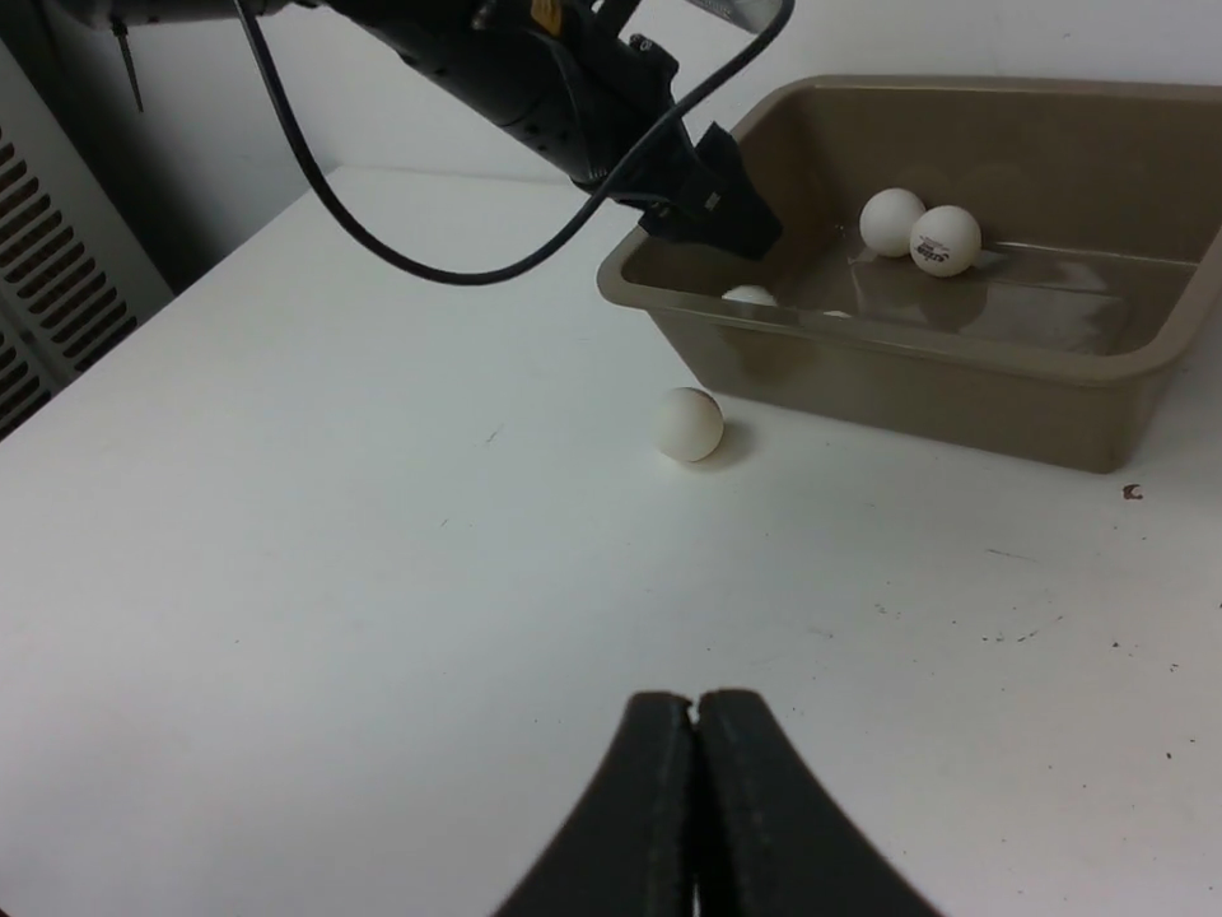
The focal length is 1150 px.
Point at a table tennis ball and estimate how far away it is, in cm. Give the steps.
Pixel: (892, 212)
Endpoints: (875, 252), (903, 188)
Size in the image = √((903 - 875)² + (252 - 188)²) = 70 px
Actual size ≈ 4.1 cm
Depth = focal length × actual size / size in the image = 1150 × 4.1 / 70 = 67.4 cm
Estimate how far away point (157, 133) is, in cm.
117.8
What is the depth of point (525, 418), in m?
0.70
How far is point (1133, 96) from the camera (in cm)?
59.8
